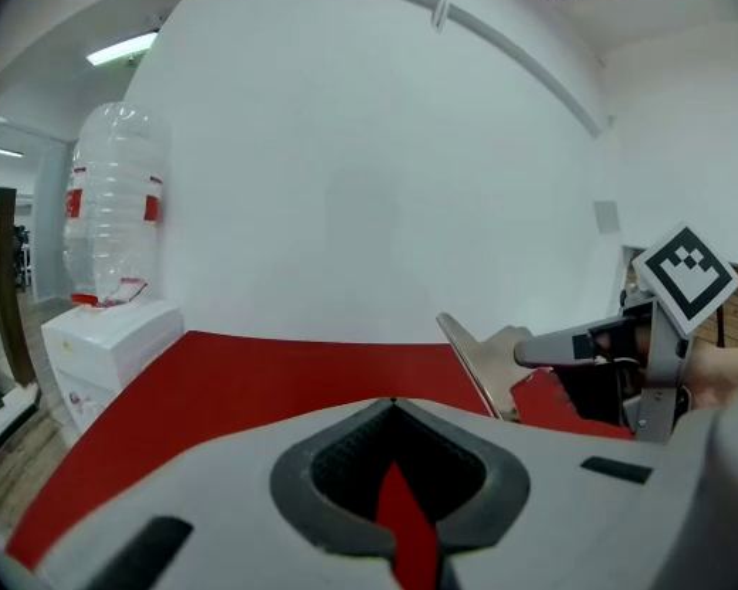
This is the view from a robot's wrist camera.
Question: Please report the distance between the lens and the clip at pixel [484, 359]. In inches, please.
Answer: about 7.7in

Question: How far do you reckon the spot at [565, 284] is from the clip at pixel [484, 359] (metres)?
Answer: about 1.217m

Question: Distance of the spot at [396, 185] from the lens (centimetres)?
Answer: about 60.7cm

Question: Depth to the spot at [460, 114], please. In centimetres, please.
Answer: about 59.0cm

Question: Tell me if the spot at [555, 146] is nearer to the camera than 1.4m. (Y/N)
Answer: Y

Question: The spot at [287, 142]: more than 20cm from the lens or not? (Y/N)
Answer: Y

